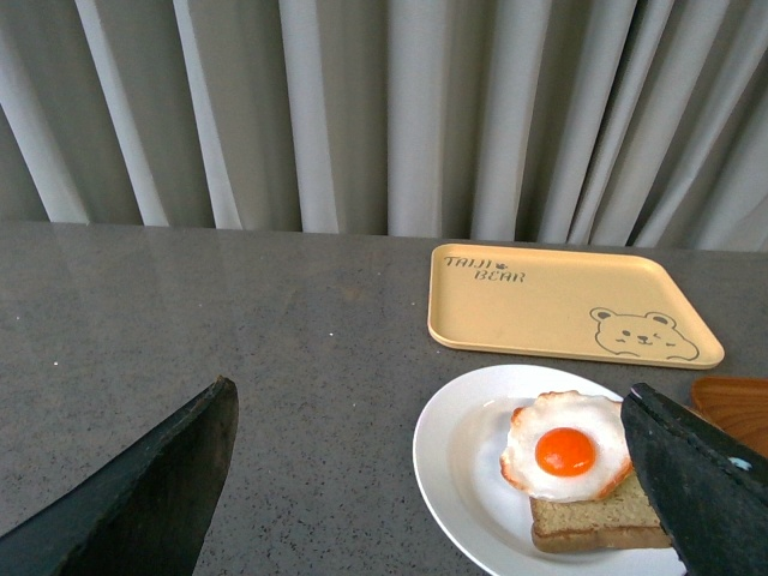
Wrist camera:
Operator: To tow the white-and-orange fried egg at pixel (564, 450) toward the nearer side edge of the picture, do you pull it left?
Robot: no
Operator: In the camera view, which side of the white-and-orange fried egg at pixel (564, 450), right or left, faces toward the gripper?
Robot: left
